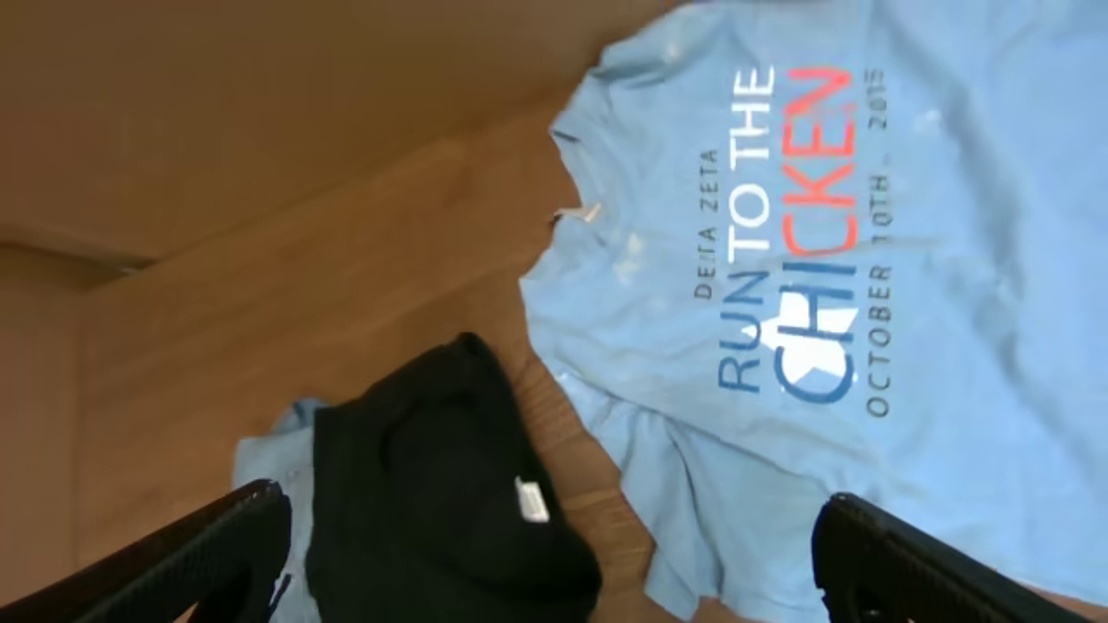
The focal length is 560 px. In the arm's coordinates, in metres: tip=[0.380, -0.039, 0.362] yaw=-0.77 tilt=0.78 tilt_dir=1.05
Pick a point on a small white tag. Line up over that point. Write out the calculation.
Small white tag: at (532, 504)
Spot straight below the gripper: (664, 488)
Error right in the picture: about -0.085 m
Error up in the picture: about -0.010 m
Picture right, in the arm's axes = (cos(yaw), sin(yaw)) = (cos(-0.77), sin(-0.77)) = (0.718, -0.696)
Picture up, in the arm's axes = (-sin(yaw), cos(yaw)) = (0.696, 0.718)
Move = error right * picture right + error up * picture up = -0.085 * (0.718, -0.696) + (-0.010) * (0.696, 0.718) = (-0.068, 0.052) m
New position = tip + move = (0.380, -0.039) + (-0.068, 0.052) = (0.312, 0.013) m
Length of the move = sqrt((-0.068)^2 + 0.052^2) = 0.086 m
Lined up to begin with (within 0.02 m)? 0.086 >= 0.02, so no
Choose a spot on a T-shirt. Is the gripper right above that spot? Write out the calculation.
T-shirt: at (814, 296)
Spot straight below the gripper: (664, 488)
Error right in the picture: about 0.126 m
Error up in the picture: about 0.149 m
Picture right, in the arm's axes = (cos(yaw), sin(yaw)) = (cos(-0.77), sin(-0.77)) = (0.718, -0.696)
Picture up, in the arm's axes = (-sin(yaw), cos(yaw)) = (0.696, 0.718)
Move = error right * picture right + error up * picture up = 0.126 * (0.718, -0.696) + 0.149 * (0.696, 0.718) = (0.194, 0.019) m
New position = tip + move = (0.380, -0.039) + (0.194, 0.019) = (0.574, -0.020) m
Length of the move = sqrt(0.194^2 + 0.019^2) = 0.195 m
Lined up (within 0.02 m)? 0.195 >= 0.02, so no
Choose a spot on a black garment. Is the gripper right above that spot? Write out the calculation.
Black garment: at (428, 552)
Spot straight below the gripper: (664, 488)
Error right in the picture: about -0.156 m
Error up in the picture: about -0.043 m
Picture right, in the arm's axes = (cos(yaw), sin(yaw)) = (cos(-0.77), sin(-0.77)) = (0.718, -0.696)
Picture up, in the arm's axes = (-sin(yaw), cos(yaw)) = (0.696, 0.718)
Move = error right * picture right + error up * picture up = -0.156 * (0.718, -0.696) + (-0.043) * (0.696, 0.718) = (-0.142, 0.078) m
New position = tip + move = (0.380, -0.039) + (-0.142, 0.078) = (0.238, 0.039) m
Length of the move = sqrt((-0.142)^2 + 0.078^2) = 0.162 m
Lined up (within 0.02 m)? 0.162 >= 0.02, so no
